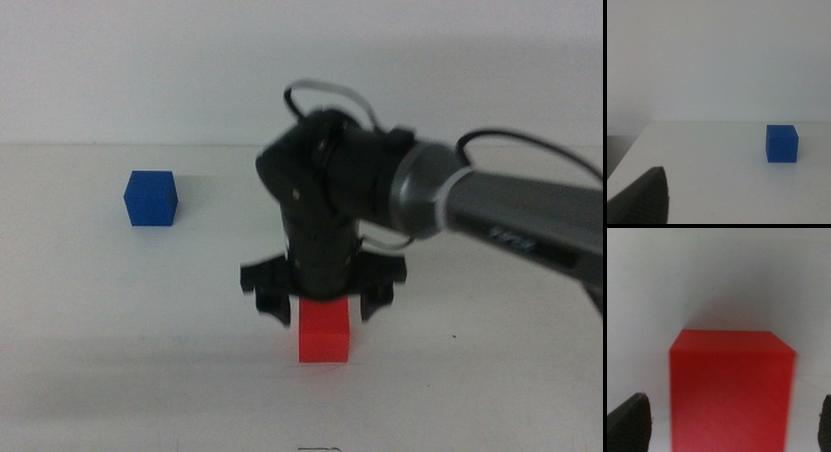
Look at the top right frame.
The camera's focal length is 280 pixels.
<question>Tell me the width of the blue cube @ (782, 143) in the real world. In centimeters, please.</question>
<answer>5.6</answer>
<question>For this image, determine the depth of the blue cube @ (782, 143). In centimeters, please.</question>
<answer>48.4</answer>
